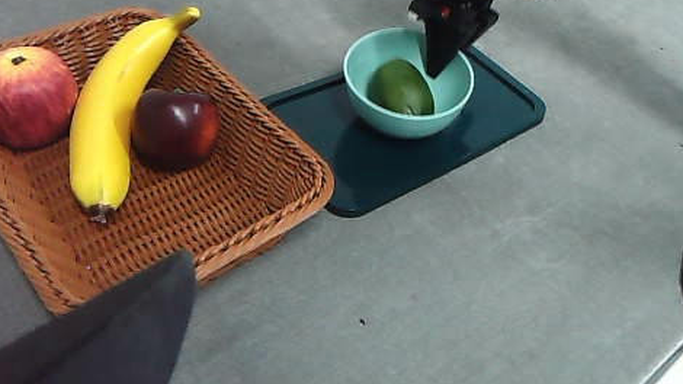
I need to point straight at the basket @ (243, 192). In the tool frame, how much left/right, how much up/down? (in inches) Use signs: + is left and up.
[6.3, -7.1]
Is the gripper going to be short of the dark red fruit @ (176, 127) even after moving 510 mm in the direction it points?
no
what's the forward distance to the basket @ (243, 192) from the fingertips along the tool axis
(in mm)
371
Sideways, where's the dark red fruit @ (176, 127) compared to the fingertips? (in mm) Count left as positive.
202
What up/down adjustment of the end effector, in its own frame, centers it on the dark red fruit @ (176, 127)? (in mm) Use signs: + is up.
-119
